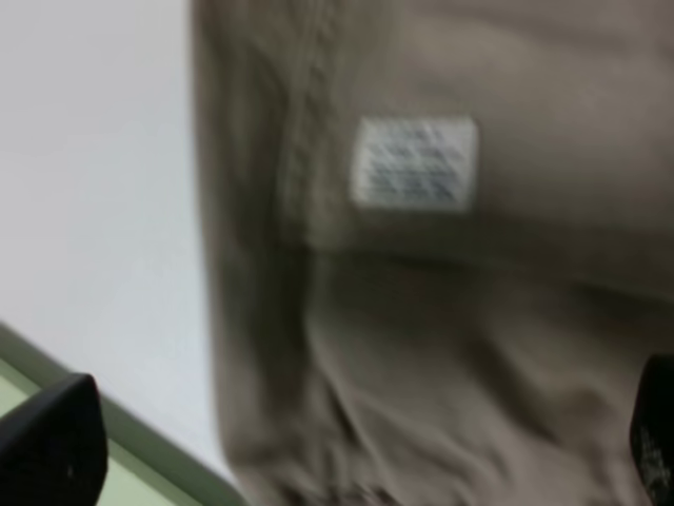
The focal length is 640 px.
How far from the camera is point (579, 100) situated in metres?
0.148

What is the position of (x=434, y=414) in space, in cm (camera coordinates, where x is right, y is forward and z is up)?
(2.3, 16.2, -4.0)

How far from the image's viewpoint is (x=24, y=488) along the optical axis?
9.3 cm

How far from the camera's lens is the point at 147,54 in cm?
22.5

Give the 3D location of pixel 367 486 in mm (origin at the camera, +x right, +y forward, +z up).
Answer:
(6, 166, -59)

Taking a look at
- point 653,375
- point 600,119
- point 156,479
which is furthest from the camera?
point 156,479

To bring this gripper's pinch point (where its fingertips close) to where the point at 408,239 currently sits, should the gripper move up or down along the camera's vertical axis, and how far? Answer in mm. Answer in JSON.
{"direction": "up", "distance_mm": 35}

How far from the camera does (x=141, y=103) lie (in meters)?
0.227

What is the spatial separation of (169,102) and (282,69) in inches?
2.46

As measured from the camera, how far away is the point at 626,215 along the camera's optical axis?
0.144 meters

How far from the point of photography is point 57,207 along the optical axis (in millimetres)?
244

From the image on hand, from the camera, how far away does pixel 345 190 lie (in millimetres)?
175

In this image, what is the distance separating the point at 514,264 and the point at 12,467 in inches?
4.55

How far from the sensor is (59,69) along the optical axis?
0.784 feet

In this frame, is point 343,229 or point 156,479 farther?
point 156,479

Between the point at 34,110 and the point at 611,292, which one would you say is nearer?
the point at 611,292

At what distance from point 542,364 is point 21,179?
204mm

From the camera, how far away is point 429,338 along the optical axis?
16.5cm

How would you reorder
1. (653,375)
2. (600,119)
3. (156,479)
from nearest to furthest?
(653,375)
(600,119)
(156,479)

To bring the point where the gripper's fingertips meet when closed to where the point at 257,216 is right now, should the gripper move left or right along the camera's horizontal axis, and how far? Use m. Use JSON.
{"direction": "left", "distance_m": 0.028}

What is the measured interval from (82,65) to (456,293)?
16.3 cm

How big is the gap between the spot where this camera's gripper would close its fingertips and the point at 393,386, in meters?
0.043

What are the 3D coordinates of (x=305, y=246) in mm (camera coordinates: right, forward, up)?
(-10, 180, 3)

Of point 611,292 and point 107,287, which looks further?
point 107,287

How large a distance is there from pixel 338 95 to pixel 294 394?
8.1cm

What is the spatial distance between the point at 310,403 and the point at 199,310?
70 mm

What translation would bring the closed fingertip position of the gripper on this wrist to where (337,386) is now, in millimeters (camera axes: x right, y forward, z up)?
(-5, 47, -4)
